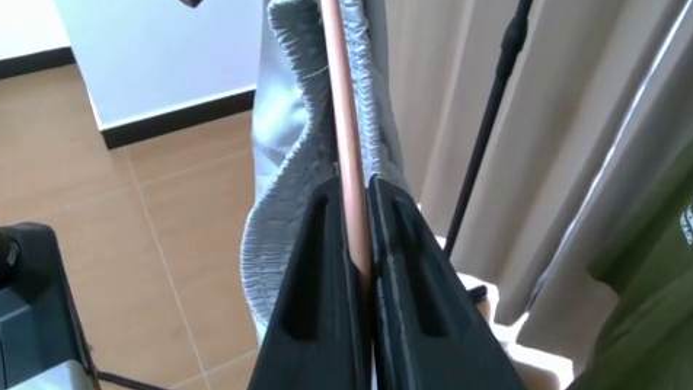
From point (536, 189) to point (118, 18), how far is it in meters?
1.450

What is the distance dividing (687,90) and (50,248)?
86.5 centimetres

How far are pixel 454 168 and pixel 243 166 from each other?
0.818m

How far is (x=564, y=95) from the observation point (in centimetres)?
88.6

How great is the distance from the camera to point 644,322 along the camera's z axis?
47.7cm

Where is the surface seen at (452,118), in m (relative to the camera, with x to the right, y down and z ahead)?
(0.261, -0.188, 1.188)

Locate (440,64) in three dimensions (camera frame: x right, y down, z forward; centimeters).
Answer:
(22.9, -31.7, 117.5)

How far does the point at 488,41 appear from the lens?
3.233 ft

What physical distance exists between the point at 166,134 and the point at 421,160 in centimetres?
107.4

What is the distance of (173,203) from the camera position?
1.619 m

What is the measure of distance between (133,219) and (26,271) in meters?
1.144

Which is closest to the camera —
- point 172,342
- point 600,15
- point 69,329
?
point 69,329

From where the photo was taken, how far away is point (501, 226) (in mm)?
1177

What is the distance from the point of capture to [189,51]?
1.815 metres

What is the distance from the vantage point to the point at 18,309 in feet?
1.474

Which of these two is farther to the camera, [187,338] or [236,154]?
[236,154]

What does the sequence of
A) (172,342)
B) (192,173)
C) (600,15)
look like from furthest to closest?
1. (192,173)
2. (172,342)
3. (600,15)

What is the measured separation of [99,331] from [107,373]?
0.450 ft

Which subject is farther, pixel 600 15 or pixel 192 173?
pixel 192 173

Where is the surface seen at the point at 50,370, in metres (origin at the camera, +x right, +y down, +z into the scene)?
(-0.270, 0.160, 0.408)

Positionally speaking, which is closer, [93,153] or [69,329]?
[69,329]

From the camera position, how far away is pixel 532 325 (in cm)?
114.1

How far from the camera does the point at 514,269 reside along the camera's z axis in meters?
1.187
